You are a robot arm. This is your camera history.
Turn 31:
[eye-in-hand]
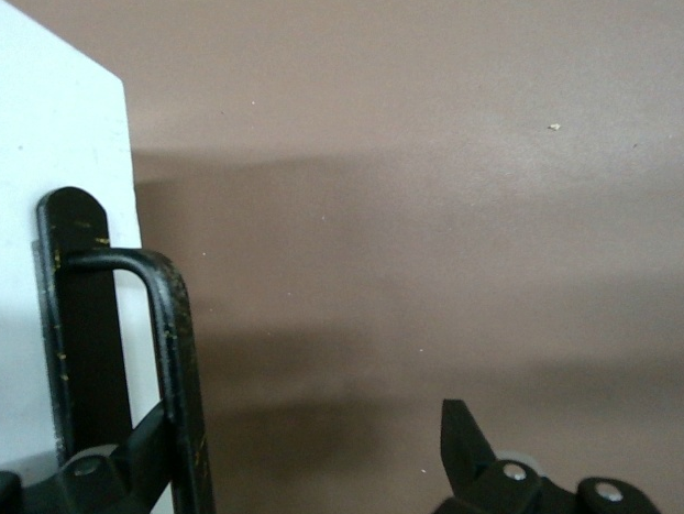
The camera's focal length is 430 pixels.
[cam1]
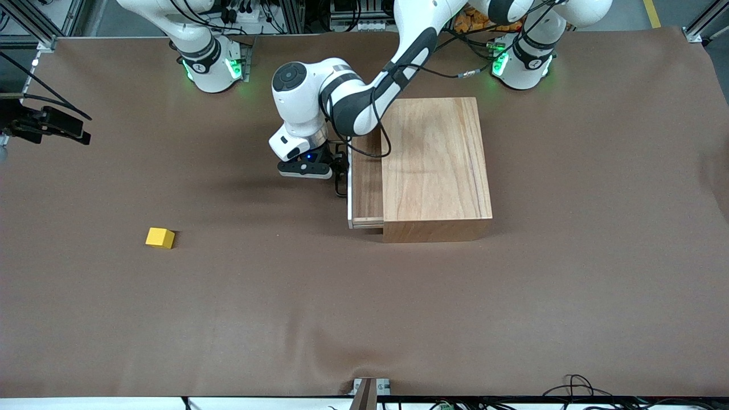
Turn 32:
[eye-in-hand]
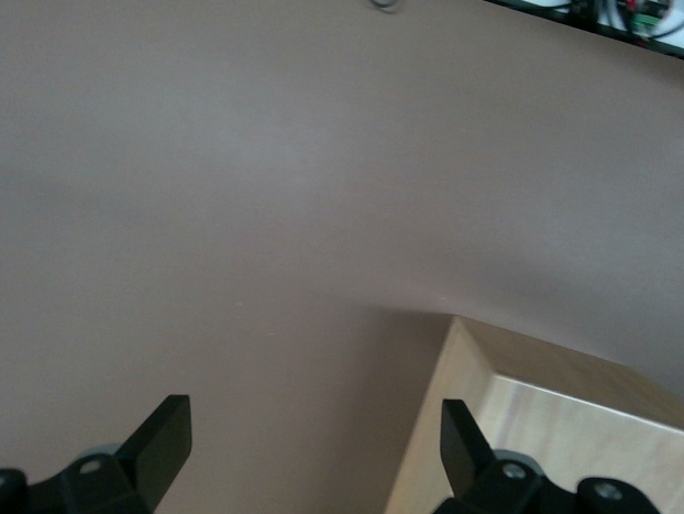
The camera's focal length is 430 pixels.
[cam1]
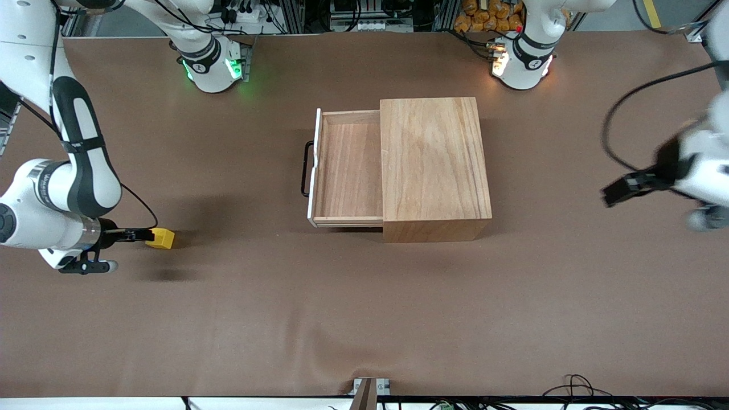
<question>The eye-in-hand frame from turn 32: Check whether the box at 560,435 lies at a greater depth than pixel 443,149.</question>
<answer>no</answer>
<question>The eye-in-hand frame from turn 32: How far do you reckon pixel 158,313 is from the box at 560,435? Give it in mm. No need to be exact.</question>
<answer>561 millimeters</answer>
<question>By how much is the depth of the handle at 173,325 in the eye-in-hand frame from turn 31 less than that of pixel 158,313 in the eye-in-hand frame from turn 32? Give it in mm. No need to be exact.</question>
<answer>524 millimeters</answer>
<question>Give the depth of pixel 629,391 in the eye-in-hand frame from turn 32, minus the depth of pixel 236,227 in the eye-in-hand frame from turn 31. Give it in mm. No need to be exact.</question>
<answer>194 millimeters</answer>
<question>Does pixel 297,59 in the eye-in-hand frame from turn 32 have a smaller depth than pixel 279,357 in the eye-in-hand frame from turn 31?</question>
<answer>no</answer>
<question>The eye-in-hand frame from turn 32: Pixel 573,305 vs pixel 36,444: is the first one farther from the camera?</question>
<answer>no</answer>
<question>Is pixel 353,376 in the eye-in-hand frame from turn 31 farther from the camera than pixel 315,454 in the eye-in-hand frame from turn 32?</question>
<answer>no</answer>
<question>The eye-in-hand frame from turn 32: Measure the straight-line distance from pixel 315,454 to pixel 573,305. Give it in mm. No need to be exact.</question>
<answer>448 millimeters</answer>
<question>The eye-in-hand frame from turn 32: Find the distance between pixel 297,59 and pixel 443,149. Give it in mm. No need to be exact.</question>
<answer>238 millimeters</answer>
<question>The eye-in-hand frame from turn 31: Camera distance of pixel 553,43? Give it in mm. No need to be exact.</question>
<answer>270 millimeters</answer>
